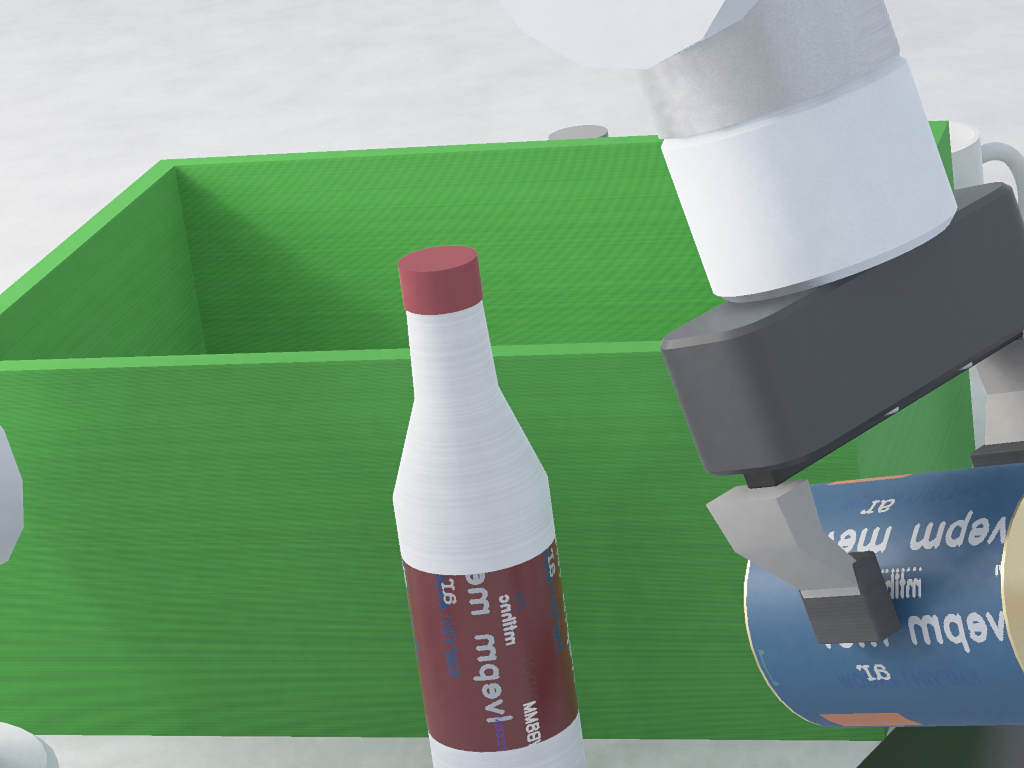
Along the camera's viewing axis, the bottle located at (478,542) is 1.16 m out.
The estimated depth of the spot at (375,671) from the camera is 1.30 m.
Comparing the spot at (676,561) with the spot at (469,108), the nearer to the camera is the spot at (676,561).
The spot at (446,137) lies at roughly 2.18 m from the camera.
